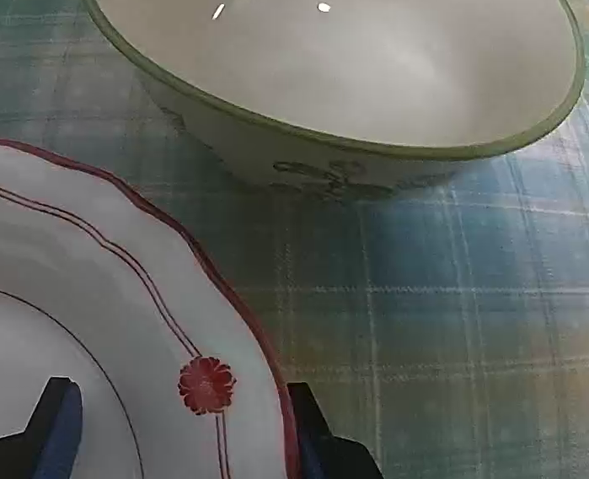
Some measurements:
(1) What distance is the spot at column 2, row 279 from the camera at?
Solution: 4.5 inches.
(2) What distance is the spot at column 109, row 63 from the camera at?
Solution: 6.9 inches.
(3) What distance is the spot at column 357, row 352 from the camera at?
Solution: 5.5 inches.
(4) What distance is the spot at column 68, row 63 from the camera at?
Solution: 6.8 inches.
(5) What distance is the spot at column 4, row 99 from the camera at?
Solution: 6.4 inches.
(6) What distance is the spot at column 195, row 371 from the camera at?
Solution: 3.9 inches.
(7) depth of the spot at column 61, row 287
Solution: 4.4 inches.
